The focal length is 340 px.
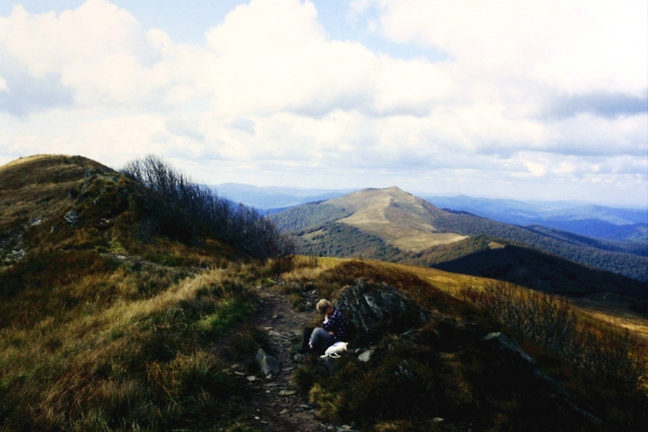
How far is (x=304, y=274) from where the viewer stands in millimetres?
20375

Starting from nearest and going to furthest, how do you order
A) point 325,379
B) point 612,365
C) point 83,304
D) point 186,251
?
point 325,379 → point 612,365 → point 83,304 → point 186,251

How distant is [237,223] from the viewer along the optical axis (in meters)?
69.6

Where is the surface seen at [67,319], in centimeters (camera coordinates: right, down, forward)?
(-979, 394, 1281)

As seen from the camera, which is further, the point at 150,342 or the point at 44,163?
the point at 44,163

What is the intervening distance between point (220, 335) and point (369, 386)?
5841mm

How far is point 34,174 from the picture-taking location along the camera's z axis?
64688 mm

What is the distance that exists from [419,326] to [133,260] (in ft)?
72.2

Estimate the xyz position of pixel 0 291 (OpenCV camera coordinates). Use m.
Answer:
(-16.76, 3.89, 17.39)

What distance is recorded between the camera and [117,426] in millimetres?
5789

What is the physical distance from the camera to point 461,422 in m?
6.74

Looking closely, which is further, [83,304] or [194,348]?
[83,304]

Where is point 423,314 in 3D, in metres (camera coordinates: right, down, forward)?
(3.19, 3.16, 10.73)

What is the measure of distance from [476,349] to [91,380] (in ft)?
28.7

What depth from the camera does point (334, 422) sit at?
22.4 ft

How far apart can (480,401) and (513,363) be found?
1.51 metres

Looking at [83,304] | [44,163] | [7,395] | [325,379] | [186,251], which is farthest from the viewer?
[44,163]

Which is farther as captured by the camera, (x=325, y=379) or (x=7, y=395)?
(x=325, y=379)

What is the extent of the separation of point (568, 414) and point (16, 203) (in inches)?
2584

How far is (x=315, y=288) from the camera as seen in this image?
18.2 metres

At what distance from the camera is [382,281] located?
53.1 ft

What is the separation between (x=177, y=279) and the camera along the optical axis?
19078 millimetres

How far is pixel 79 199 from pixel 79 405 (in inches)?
1534
